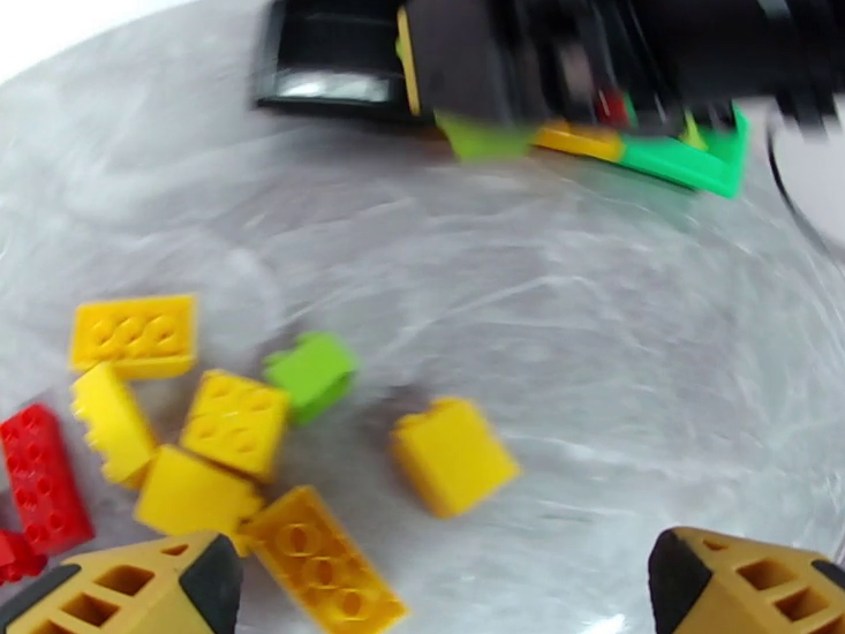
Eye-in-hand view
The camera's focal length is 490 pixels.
Q1. Which side of the yellow brick at (145, 337), left or right as the camera sees it, would you poke so that it slides closer to the green brick at (315, 370)?
A1. Left

Q2. Would sliding the green brick at (315, 370) a little leftward in the image bring it nearer to the yellow brick at (145, 337)?
A2. Yes

Q3. If this photo were printed on thin paper and viewed from the printed side, on which side would the long yellow lego at (190, 495) be: right or left?
A3. Left

Q4. Ranked by vertical place in the image, with rank 1 nearest the top edge, which of the yellow brick at (145, 337) or the long yellow lego at (190, 495) has the lower-numbered rank?
A4. The yellow brick

